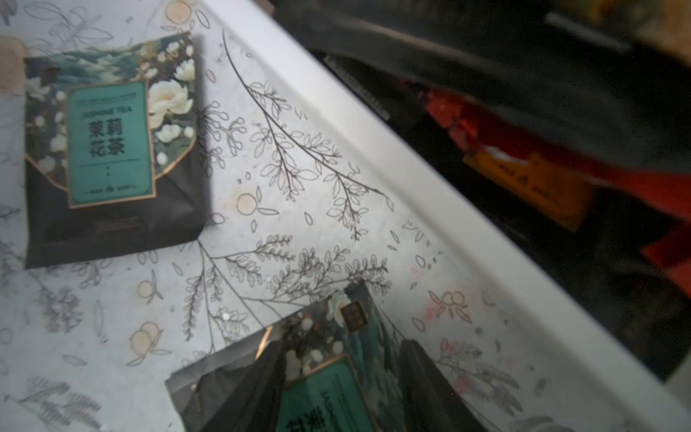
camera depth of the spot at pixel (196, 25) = 0.114 meters.
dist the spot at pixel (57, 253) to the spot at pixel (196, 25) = 0.112 meters.
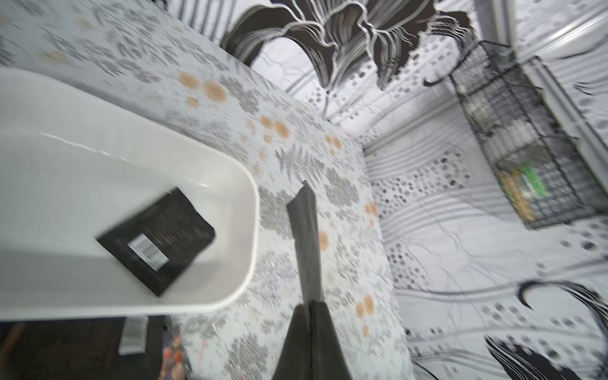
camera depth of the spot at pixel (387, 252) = 0.683 meters.
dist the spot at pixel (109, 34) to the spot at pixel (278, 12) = 0.262 meters.
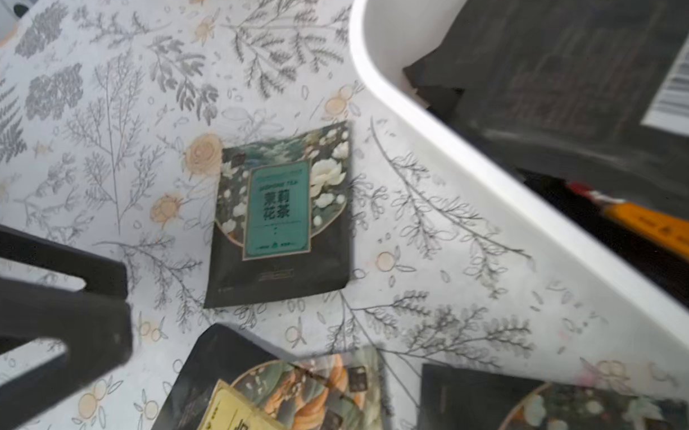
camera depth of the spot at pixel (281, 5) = 0.269 meters.
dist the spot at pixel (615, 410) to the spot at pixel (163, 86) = 0.308 meters.
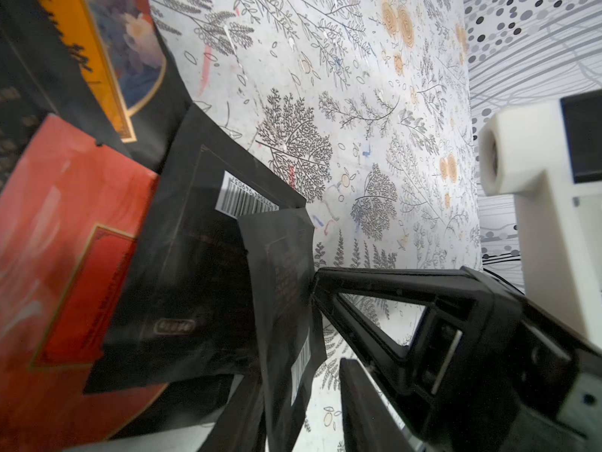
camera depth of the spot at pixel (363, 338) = 0.126 meters.
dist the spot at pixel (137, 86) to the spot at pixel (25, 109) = 0.028 meters.
